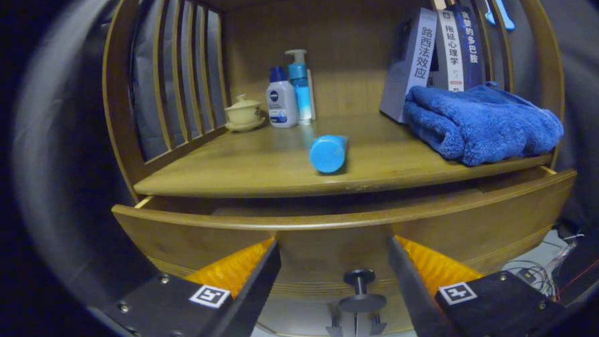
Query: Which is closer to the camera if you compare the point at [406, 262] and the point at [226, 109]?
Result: the point at [406, 262]
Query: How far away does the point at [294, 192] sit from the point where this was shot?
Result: 186 millimeters
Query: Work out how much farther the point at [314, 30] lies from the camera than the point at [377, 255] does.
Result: 270 millimeters
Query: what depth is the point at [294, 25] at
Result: 407 millimeters
